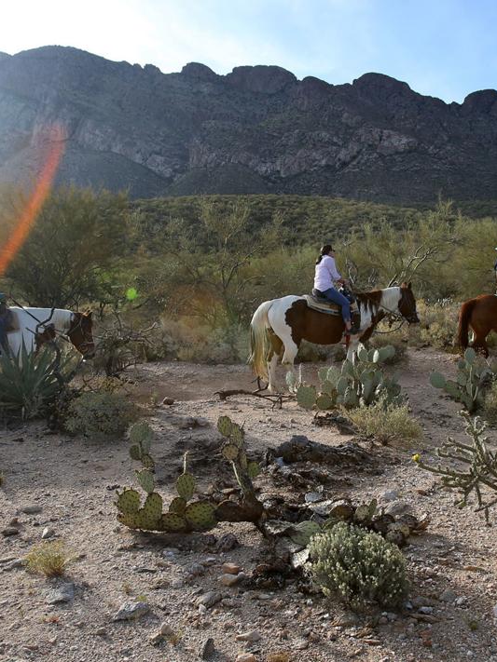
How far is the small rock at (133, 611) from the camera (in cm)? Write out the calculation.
Opposite edges: (111, 616), (150, 610)
Real size ≈ 23.5 cm
Size in the image = √((150 - 111)² + (616 - 610)²) = 39 px
Focal length ≈ 560 px
Depth = focal length · real size / size in the image = 560 · 23.5 / 39 = 337.4 cm
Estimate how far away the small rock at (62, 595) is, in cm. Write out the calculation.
Opposite edges: (45, 596), (76, 591)
Real size ≈ 20.0 cm
Size in the image = √((76 - 45)² + (596 - 591)²) = 31 px
Depth = focal length · real size / size in the image = 560 · 20.0 / 31 = 361.3 cm
